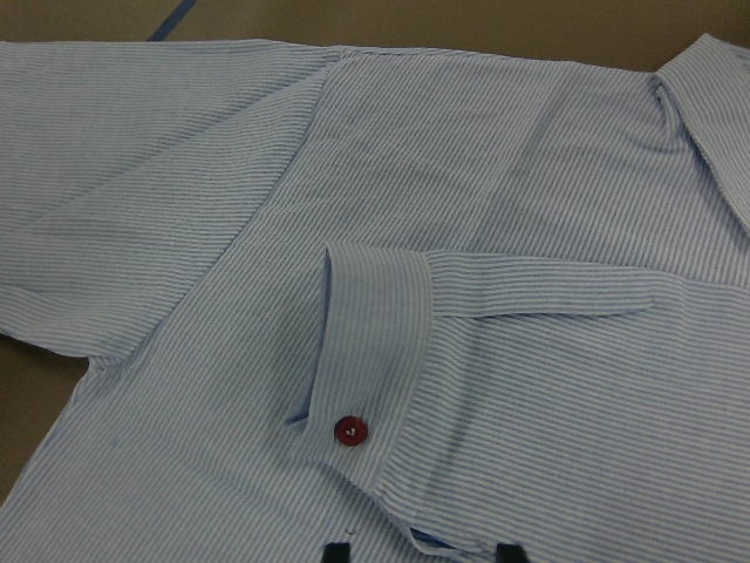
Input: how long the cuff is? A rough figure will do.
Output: Approximately 98 mm
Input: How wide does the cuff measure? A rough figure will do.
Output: Approximately 44 mm
